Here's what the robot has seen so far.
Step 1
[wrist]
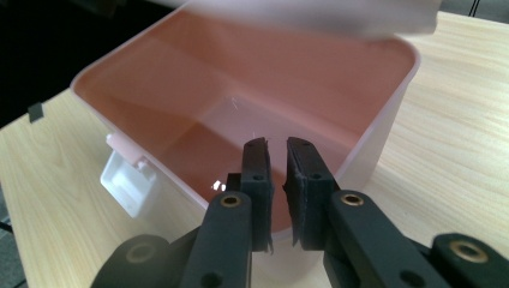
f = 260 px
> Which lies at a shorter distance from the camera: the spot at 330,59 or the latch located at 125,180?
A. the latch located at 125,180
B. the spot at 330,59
A. the latch located at 125,180
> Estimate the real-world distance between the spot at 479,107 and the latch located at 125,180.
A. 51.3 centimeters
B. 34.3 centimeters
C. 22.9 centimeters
B. 34.3 centimeters
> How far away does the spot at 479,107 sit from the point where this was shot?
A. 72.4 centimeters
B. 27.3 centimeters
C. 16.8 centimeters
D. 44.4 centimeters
B. 27.3 centimeters
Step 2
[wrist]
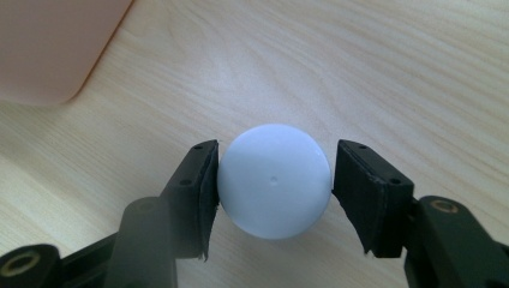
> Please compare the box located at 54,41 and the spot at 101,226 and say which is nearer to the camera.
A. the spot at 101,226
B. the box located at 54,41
B. the box located at 54,41
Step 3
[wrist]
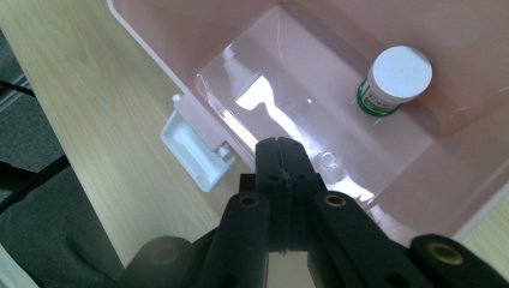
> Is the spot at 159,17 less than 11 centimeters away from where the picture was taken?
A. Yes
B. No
B. No
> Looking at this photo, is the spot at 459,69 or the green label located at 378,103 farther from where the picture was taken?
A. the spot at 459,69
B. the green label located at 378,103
B. the green label located at 378,103
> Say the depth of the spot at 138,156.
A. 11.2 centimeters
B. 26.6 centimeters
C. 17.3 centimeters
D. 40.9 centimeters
B. 26.6 centimeters
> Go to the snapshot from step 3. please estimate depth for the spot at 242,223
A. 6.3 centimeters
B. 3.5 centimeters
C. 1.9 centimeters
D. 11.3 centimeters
A. 6.3 centimeters
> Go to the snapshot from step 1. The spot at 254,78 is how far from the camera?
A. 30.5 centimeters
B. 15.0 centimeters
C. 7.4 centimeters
A. 30.5 centimeters
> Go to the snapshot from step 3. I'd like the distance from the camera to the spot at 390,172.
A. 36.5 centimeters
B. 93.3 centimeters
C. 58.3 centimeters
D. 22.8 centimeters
D. 22.8 centimeters
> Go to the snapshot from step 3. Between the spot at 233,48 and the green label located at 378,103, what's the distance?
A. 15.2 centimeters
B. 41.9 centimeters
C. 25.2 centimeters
A. 15.2 centimeters
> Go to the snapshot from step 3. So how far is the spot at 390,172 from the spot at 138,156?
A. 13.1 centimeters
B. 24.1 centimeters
B. 24.1 centimeters
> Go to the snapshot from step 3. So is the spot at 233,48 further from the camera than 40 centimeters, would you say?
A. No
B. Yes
A. No
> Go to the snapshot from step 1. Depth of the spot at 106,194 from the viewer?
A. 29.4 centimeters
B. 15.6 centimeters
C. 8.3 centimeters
A. 29.4 centimeters
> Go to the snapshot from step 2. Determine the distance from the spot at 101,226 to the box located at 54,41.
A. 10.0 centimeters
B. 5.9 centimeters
A. 10.0 centimeters
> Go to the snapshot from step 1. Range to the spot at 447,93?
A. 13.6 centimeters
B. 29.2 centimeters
B. 29.2 centimeters
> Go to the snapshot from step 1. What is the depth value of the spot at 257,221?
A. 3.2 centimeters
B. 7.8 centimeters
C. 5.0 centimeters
B. 7.8 centimeters
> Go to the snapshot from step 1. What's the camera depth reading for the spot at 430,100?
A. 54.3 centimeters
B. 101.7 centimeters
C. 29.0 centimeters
C. 29.0 centimeters
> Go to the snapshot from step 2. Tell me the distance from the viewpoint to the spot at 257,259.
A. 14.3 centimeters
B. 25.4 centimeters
A. 14.3 centimeters
